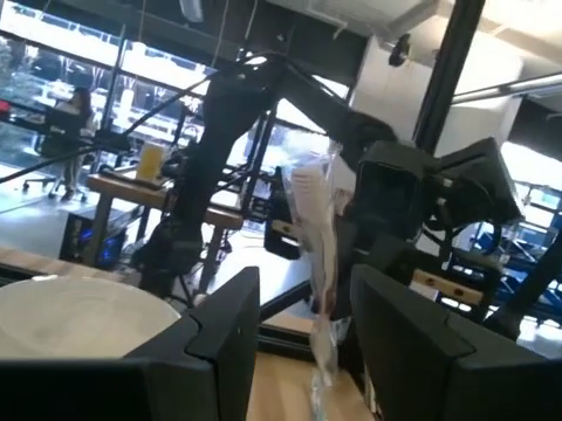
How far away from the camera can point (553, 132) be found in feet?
14.611

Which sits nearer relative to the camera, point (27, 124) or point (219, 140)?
point (219, 140)

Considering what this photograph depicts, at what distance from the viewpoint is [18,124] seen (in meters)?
3.537

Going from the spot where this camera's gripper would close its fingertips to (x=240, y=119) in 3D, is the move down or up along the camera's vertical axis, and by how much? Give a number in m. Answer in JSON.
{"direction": "up", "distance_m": 0.150}

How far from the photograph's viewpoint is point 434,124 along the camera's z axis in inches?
23.94

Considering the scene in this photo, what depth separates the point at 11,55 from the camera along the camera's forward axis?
3904mm

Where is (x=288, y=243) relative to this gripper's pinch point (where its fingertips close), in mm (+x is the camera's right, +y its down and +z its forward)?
(-2, 10, 228)

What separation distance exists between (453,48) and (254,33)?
3.926 metres

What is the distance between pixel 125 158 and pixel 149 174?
6.245ft

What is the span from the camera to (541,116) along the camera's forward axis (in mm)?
4427

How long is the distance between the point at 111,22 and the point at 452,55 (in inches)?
168.11

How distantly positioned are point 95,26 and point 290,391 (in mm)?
4469

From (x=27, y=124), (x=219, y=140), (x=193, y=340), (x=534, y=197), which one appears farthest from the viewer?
(x=534, y=197)

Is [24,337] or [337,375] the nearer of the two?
[24,337]

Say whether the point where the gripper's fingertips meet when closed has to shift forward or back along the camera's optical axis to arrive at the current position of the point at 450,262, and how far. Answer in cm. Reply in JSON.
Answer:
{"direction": "forward", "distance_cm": 15.7}

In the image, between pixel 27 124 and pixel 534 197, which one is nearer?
pixel 27 124

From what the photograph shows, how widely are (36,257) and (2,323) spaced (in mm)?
667

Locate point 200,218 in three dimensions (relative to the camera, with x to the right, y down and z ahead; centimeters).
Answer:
(-12.7, 1.2, 59.8)

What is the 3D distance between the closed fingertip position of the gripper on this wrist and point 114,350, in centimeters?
11.3

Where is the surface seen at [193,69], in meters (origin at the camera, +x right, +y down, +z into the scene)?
(-0.935, -1.511, 4.048)

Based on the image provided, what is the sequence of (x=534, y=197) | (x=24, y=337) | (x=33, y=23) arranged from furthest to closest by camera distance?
(x=534, y=197), (x=33, y=23), (x=24, y=337)

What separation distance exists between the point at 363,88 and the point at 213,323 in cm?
446.4

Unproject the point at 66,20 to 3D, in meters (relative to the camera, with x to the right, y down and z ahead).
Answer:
(-2.242, -1.985, 3.896)

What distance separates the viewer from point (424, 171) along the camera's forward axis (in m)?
0.280

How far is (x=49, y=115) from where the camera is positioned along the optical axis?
11.344 feet

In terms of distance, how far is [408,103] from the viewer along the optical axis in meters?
4.275

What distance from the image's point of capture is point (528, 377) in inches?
1.73
